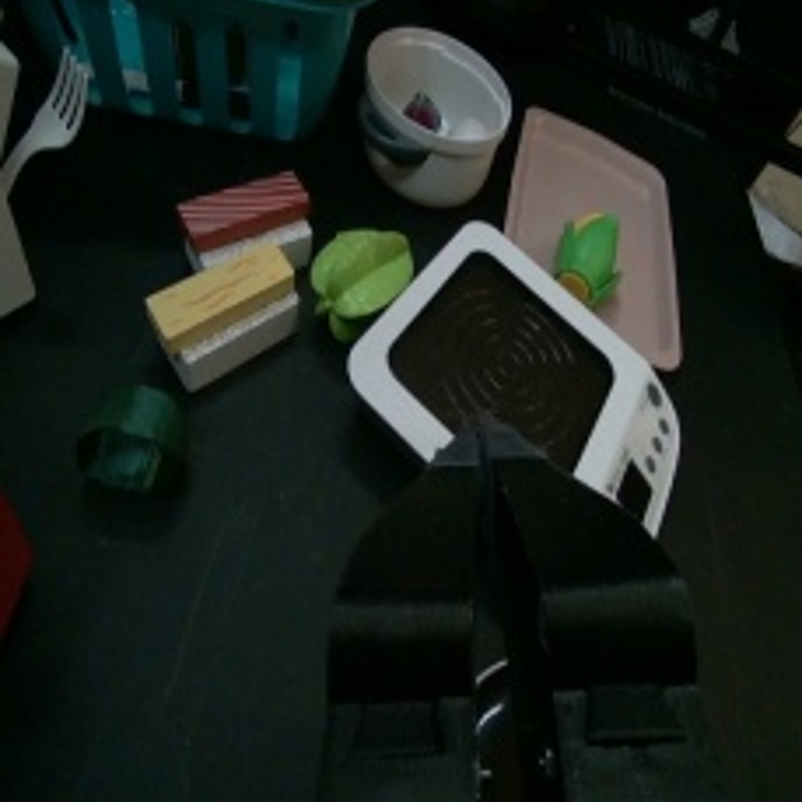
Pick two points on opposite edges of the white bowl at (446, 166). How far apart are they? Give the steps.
Real size ~ 13.1 cm
Edges: (424, 204), (445, 37)
Apparent size = sqrt((445 - 424)**2 + (204 - 37)**2) = 168 px
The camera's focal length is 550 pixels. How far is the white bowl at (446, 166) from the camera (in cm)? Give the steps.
Distance = focal length * real size / apparent size = 550 * 13.1 / 168 = 42.9 cm
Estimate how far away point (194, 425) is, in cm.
29.3
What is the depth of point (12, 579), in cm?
21.6
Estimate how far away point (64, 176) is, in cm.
35.0
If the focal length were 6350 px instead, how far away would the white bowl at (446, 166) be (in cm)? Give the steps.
Distance = focal length * real size / apparent size = 6350 * 13.1 / 168 = 495.1 cm
